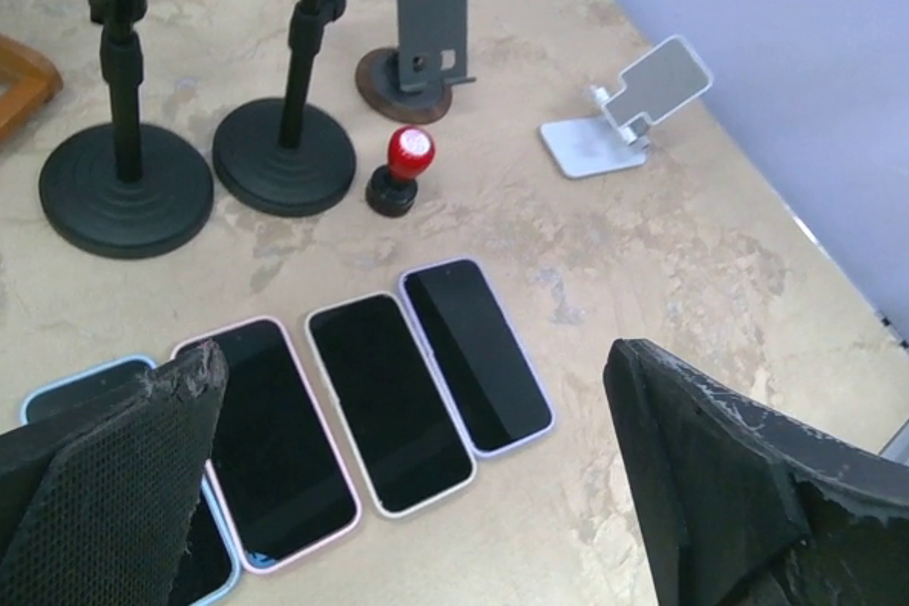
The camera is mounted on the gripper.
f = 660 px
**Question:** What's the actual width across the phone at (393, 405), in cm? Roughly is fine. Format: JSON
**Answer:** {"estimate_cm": 7}

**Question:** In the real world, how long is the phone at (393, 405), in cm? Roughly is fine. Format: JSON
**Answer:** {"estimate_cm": 15}

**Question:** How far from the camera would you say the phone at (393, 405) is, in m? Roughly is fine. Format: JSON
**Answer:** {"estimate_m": 0.45}

